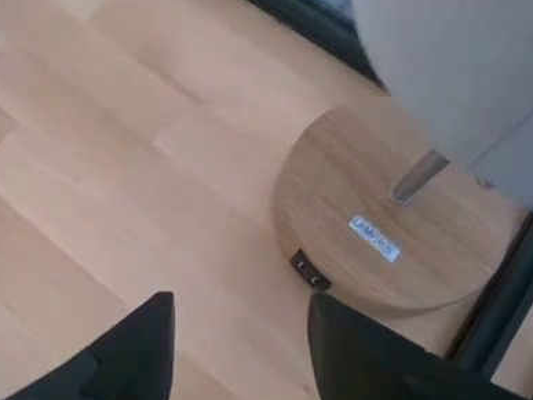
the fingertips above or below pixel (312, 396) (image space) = above
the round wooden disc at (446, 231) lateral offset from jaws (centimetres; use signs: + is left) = -13.1
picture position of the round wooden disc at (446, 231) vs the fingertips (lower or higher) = higher
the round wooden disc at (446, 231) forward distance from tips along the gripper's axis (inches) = 6.0
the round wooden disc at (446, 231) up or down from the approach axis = down
